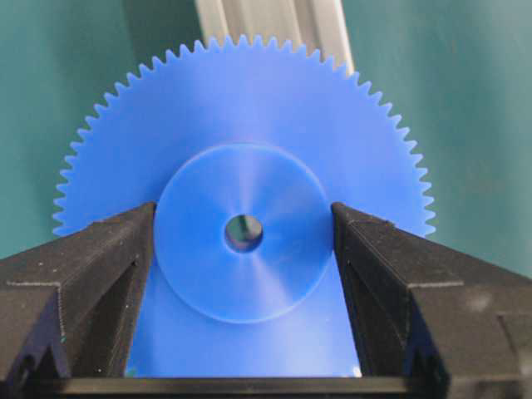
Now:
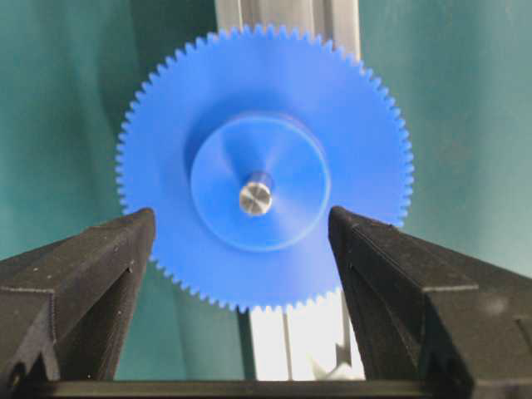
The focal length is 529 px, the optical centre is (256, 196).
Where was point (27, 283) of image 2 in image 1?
on the gripper
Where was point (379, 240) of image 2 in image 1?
on the gripper
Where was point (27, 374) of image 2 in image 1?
on the gripper
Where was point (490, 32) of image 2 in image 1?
[475, 12]
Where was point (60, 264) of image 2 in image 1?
on the gripper
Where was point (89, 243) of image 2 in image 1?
on the gripper
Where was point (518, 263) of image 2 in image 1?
out of view
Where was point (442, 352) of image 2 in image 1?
on the gripper
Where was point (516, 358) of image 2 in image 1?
on the gripper
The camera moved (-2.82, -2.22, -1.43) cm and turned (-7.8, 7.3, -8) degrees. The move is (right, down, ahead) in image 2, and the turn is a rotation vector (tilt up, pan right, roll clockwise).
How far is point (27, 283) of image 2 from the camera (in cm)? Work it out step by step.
Match in image 1: it moves with the camera, so can't triangulate
Depth: about 9.7 cm
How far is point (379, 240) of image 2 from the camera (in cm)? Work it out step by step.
Match in image 1: it moves with the camera, so can't triangulate
Depth: about 12.5 cm
